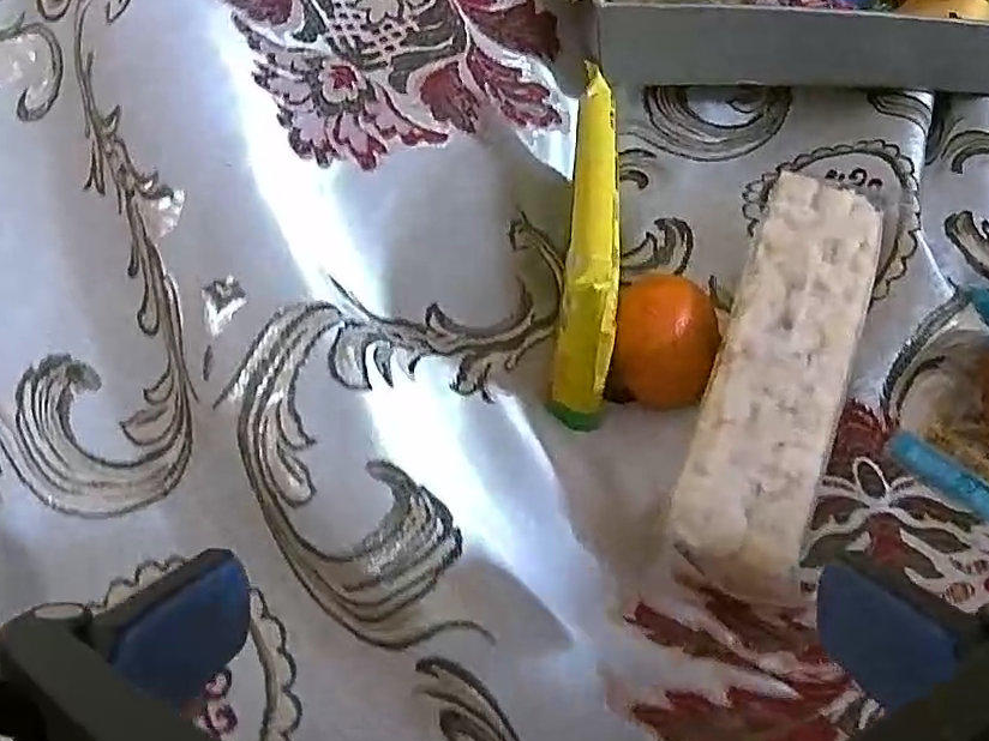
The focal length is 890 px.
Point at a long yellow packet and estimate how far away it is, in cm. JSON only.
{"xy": [589, 291], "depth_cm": 22.1}
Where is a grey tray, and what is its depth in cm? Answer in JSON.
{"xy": [643, 42], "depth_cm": 31.3}
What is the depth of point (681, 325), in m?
0.247
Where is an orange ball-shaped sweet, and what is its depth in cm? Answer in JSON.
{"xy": [663, 329], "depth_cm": 24.8}
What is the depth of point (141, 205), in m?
0.234
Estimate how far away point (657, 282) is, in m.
0.254
